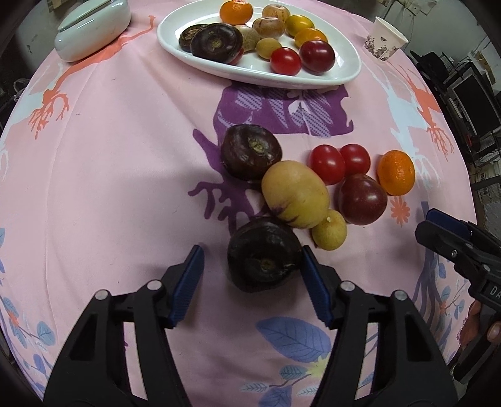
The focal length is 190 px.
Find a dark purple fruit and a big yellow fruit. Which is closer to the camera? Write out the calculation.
Dark purple fruit: pixel (249, 149), depth: about 12.3 cm
Big yellow fruit: pixel (296, 195), depth: about 10.2 cm
Comparison: 10.2 < 12.3
Closer: big yellow fruit
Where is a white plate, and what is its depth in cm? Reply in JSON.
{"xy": [251, 72], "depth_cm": 12.4}
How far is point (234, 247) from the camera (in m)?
0.106
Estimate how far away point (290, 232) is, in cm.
11.1
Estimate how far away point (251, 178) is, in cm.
12.8
